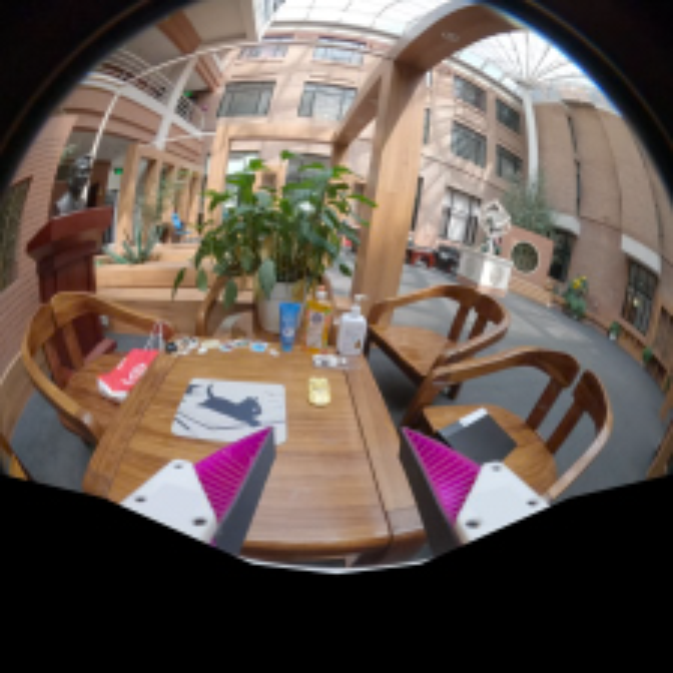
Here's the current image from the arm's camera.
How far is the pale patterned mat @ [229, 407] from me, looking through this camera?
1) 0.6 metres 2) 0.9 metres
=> 1
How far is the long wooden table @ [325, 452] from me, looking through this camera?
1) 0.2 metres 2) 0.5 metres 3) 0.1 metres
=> 2
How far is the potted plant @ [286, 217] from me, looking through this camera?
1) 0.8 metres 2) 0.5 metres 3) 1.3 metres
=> 3
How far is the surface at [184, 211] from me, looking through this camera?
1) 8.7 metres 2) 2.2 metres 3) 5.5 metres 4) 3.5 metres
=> 3
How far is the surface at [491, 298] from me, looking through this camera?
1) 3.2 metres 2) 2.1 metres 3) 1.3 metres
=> 3
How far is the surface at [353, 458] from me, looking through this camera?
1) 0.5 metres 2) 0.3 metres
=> 1
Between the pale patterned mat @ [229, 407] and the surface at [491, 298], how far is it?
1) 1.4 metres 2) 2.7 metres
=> 1
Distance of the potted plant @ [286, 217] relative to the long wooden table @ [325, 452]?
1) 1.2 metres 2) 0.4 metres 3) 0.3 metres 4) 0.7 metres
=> 1
